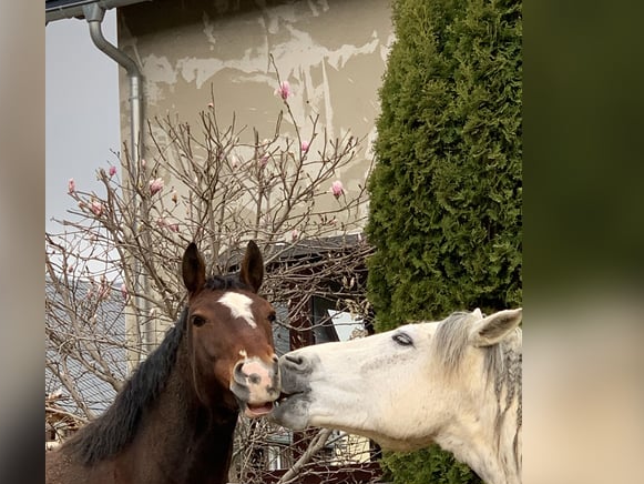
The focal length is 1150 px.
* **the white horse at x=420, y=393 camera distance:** 3.61 m
